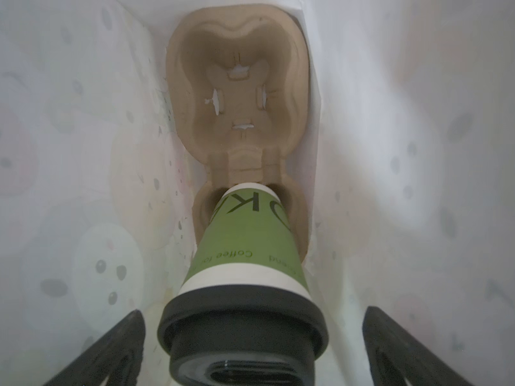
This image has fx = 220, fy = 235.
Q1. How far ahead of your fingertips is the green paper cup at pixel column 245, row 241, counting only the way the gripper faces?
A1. Roughly 3 centimeters ahead of the tips.

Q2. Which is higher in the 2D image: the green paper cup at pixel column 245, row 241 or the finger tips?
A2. The green paper cup at pixel column 245, row 241 is higher in the 2D image.

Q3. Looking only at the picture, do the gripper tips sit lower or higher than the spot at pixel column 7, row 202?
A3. In the picture, the gripper tips appear lower than the spot at pixel column 7, row 202.

